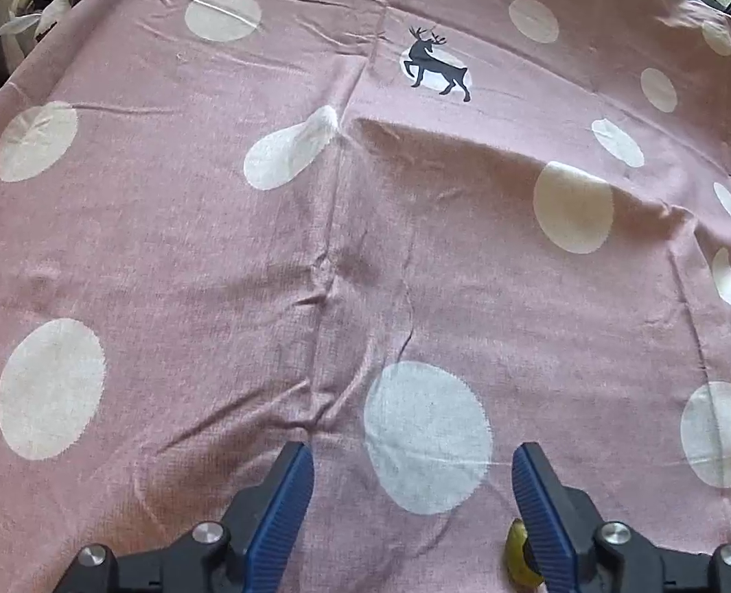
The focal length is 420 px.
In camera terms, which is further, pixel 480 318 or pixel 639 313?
pixel 639 313

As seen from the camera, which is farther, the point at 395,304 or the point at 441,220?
the point at 441,220

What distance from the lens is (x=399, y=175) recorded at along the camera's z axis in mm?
238

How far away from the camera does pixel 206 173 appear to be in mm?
235

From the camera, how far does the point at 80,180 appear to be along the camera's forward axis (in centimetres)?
21.2

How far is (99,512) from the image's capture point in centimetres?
12.2

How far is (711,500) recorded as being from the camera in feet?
0.54

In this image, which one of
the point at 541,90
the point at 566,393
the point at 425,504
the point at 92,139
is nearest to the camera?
the point at 425,504

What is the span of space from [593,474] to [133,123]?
35.2cm

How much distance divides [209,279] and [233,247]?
0.068ft

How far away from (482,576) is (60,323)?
0.23m

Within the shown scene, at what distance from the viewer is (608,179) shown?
31.3 centimetres

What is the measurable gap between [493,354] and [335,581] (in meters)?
0.14

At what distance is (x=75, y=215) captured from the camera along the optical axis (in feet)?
0.66

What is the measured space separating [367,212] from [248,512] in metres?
0.16

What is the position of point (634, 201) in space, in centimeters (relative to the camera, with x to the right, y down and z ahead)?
(19.5, -7.6, 26.0)

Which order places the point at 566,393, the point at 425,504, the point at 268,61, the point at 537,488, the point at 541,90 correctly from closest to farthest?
the point at 537,488 < the point at 425,504 < the point at 566,393 < the point at 268,61 < the point at 541,90

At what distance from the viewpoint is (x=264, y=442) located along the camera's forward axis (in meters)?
0.14

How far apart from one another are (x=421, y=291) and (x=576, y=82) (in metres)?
0.36

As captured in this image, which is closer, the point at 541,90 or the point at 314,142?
the point at 314,142

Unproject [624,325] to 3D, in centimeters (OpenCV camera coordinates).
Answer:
(16.5, 1.5, 23.3)

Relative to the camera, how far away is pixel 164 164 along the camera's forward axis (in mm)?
231

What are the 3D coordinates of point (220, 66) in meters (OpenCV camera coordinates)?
(-0.117, -0.181, 0.281)
